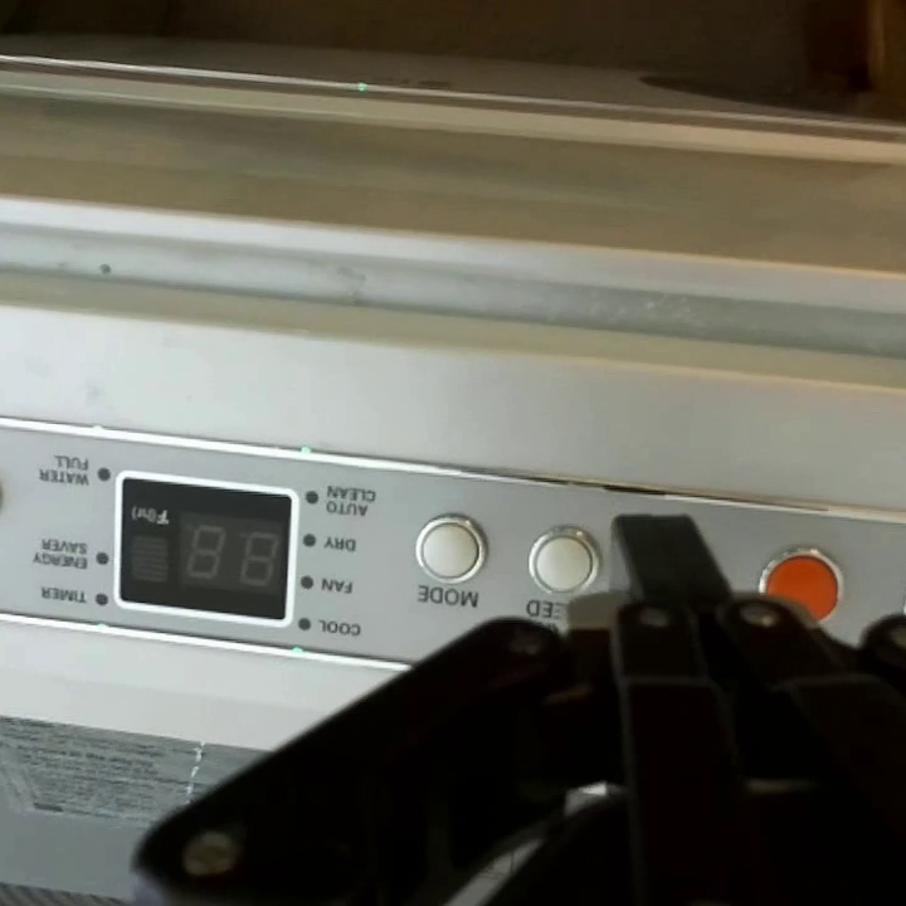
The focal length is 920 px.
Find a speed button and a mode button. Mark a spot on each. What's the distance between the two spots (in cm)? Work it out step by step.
Speed button: pixel (564, 560), depth ≈ 20.6 cm
Mode button: pixel (451, 549), depth ≈ 20.8 cm
Difference in the image plane ≈ 2.6 cm
Depth difference = 20.8 - 20.6 = 0.2 cm
Distance = √(difference in the image plane² + depth difference²) = √(2.6² + 0.2²) = 2.6 cm
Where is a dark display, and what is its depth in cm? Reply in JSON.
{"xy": [206, 549], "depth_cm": 21.4}
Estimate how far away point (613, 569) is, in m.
0.17
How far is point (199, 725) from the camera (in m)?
0.22
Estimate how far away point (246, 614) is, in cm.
21.6
